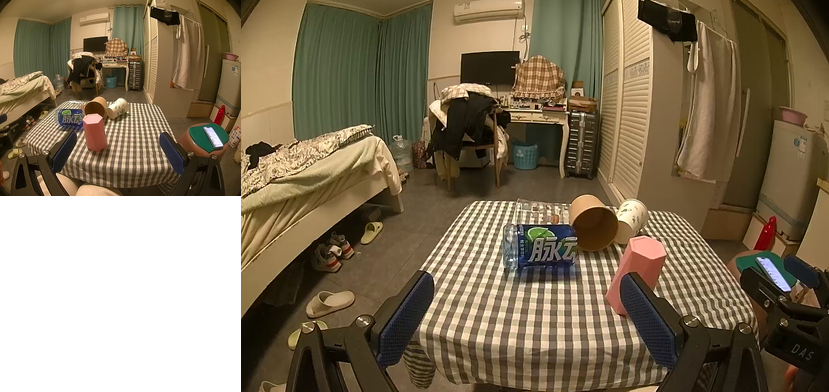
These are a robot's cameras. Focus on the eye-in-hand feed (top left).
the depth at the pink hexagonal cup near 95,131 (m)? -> Approx. 0.233 m.
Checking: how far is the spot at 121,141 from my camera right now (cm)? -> Approx. 29.1 cm.
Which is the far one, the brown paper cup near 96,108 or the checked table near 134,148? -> The brown paper cup.
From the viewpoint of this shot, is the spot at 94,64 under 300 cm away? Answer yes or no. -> Yes.
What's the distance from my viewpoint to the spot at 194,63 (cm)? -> Approx. 95.6 cm.
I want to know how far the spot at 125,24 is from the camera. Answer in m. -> Approx. 2.207 m.
